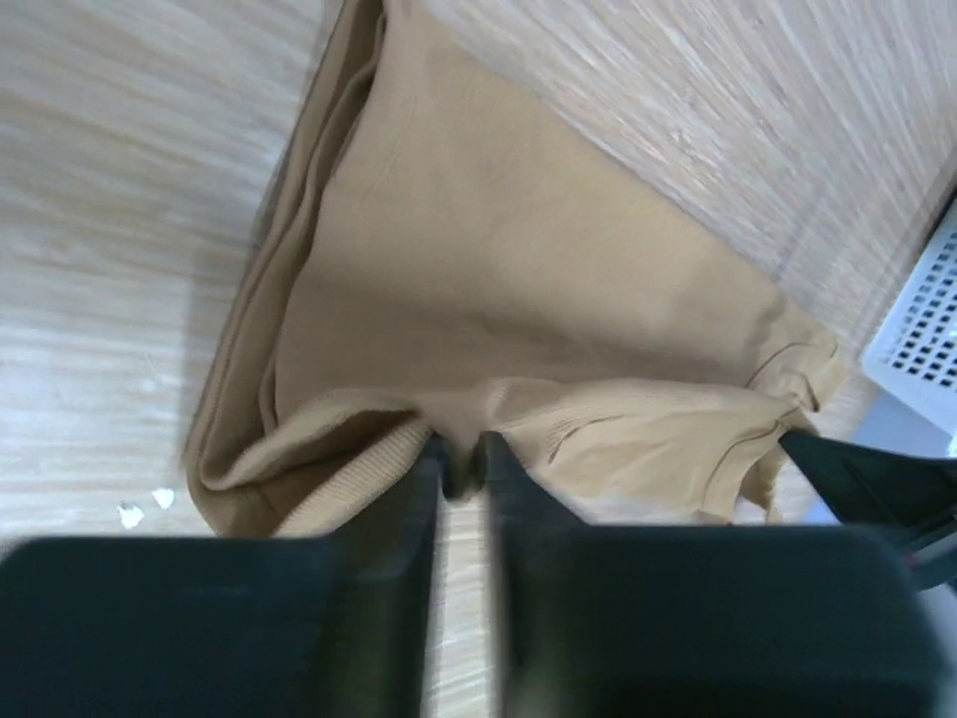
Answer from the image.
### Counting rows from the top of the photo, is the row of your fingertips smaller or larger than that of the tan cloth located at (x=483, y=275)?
larger

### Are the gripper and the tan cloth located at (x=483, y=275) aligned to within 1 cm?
no

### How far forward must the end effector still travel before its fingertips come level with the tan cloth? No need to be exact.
9 cm

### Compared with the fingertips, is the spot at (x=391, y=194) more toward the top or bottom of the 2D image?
top

